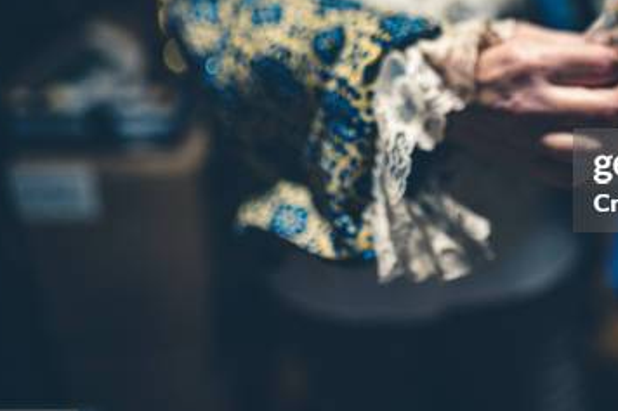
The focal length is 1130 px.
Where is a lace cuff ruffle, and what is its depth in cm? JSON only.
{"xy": [422, 125], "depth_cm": 77.0}
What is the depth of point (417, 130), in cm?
76.6
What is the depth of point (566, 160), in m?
0.800
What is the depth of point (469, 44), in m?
0.784
